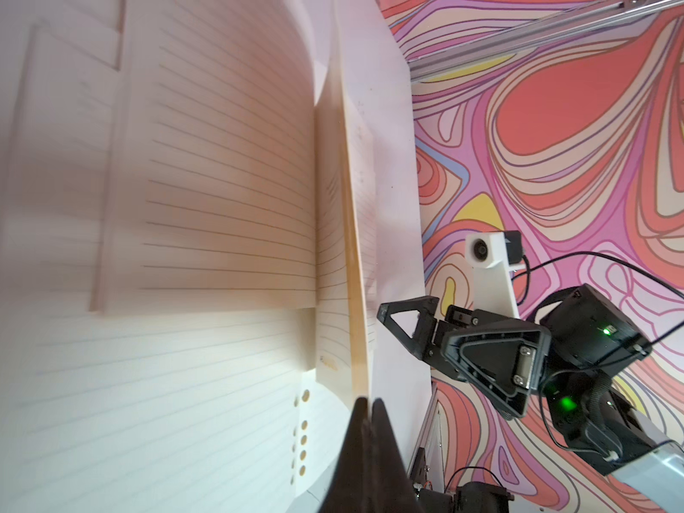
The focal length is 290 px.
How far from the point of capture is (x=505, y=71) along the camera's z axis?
0.598 meters

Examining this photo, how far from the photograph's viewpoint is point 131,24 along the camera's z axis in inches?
4.94

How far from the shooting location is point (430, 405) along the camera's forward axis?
0.640 metres

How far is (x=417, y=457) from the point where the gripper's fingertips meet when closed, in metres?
0.529

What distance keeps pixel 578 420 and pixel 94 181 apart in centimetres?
40.1

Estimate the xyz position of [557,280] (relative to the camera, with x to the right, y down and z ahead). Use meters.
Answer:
(0.466, 0.048, 0.582)

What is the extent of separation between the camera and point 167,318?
135mm

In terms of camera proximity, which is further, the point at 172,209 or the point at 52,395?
the point at 172,209

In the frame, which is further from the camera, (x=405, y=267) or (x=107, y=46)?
(x=405, y=267)

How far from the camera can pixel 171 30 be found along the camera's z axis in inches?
5.50

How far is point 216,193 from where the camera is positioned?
15.7cm

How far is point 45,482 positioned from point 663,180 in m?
0.829

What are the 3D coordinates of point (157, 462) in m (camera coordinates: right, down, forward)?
(-0.077, 0.082, 0.130)

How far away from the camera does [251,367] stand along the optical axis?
6.87 inches

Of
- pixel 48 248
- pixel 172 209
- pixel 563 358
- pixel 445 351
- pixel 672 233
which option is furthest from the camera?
pixel 672 233

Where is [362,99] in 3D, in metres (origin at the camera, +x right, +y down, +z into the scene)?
(0.028, -0.189, 0.365)

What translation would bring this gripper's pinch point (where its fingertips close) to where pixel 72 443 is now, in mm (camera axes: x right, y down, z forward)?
(-99, 10, 11)

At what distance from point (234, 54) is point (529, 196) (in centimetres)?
63.7

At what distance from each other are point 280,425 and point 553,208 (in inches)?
25.76

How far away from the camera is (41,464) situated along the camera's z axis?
0.100 metres

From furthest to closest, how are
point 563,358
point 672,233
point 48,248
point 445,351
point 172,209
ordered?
point 672,233
point 563,358
point 445,351
point 172,209
point 48,248

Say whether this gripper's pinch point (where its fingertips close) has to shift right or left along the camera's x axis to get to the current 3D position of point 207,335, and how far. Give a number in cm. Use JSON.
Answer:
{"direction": "left", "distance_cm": 7.5}

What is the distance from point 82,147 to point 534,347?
279 mm

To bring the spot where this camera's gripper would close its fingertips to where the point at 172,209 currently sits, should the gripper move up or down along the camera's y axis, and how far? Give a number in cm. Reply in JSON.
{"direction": "up", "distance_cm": 6.9}

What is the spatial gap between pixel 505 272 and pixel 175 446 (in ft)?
0.877

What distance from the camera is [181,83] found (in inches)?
5.63

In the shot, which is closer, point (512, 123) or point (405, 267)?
point (405, 267)
